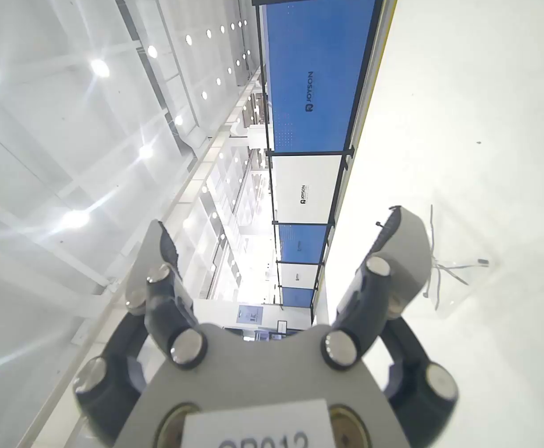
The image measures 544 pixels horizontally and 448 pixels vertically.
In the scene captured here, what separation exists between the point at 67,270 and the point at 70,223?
0.487m

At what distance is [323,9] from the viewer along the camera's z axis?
1.155 metres

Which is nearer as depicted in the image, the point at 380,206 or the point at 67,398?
the point at 380,206

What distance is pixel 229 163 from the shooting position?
451.7 centimetres

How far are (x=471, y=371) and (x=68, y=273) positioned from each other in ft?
10.139

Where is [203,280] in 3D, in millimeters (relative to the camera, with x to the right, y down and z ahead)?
(-1472, 1209, 4506)

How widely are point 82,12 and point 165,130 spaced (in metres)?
1.417

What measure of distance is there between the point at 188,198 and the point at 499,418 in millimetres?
3716

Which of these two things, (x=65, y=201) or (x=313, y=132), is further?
(x=65, y=201)

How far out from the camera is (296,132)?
5.849 ft

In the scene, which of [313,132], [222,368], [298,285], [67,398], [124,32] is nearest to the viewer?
[222,368]

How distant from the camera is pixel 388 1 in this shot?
108.4 cm

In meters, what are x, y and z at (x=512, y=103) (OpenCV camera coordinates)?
(0.170, -0.085, 0.124)

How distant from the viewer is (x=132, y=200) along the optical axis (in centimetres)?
278.8

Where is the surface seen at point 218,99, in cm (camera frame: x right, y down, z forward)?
(-120.9, -285.4, 432.2)

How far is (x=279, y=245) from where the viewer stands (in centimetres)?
332.8

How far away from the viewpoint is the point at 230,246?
4.950 meters

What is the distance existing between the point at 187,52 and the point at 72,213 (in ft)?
10.719

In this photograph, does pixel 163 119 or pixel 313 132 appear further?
pixel 163 119

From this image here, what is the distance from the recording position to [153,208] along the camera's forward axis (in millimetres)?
3134

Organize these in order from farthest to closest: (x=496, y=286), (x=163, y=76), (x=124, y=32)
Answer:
(x=163, y=76)
(x=124, y=32)
(x=496, y=286)

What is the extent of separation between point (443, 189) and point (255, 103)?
18.083 feet

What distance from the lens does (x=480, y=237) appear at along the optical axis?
0.514 feet
